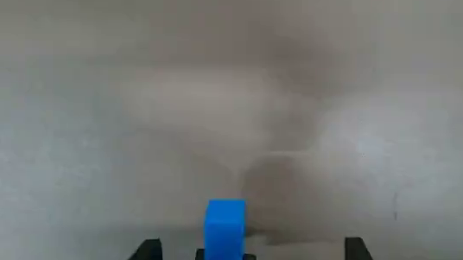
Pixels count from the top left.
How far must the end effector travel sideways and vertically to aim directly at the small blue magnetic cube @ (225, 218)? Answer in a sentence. Centering the claw on the small blue magnetic cube @ (225, 218) means moving it 1.2 cm left and 1.7 cm up.
